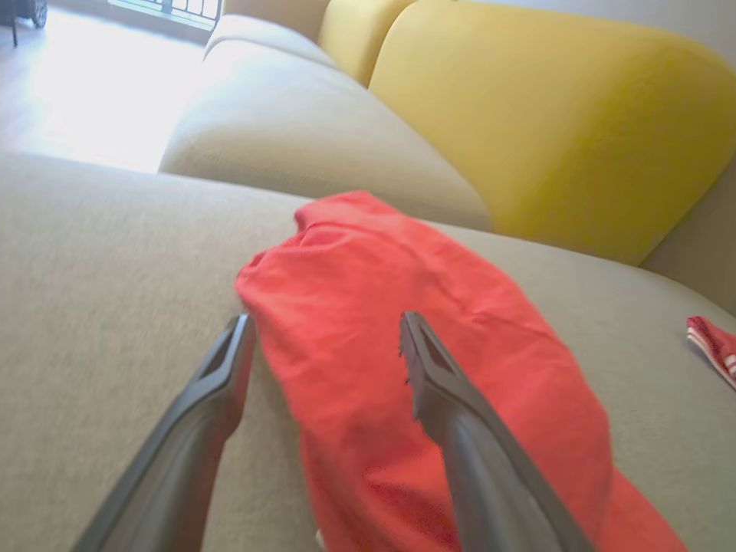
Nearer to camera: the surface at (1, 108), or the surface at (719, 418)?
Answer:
That would be the surface at (719, 418).
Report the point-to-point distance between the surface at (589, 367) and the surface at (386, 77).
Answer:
About 47.9 inches, straight-line.
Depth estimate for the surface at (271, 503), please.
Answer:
Around 5.7 inches.
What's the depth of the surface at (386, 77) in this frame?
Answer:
I'd say 49.5 inches.
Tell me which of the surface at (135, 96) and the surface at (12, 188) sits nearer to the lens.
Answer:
The surface at (12, 188) is closer.
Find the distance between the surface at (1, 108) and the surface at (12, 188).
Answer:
Straight line: 49.6 inches.
